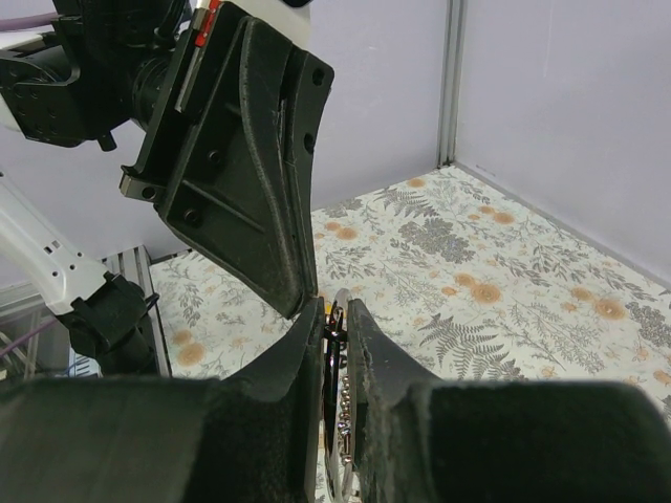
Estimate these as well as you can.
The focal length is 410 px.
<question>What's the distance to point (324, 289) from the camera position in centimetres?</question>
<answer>about 66.7 centimetres</answer>
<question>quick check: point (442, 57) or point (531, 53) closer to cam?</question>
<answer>point (531, 53)</answer>
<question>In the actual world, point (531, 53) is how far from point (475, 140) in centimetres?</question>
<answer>about 23.1 centimetres</answer>
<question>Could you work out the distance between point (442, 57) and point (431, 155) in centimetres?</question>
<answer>about 22.6 centimetres</answer>
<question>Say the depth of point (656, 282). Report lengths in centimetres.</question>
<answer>about 62.3 centimetres</answer>
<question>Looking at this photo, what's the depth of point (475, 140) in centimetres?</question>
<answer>about 92.5 centimetres</answer>
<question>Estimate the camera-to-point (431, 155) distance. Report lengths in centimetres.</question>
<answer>about 101.2 centimetres</answer>
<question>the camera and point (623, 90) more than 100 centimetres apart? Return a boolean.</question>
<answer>false</answer>
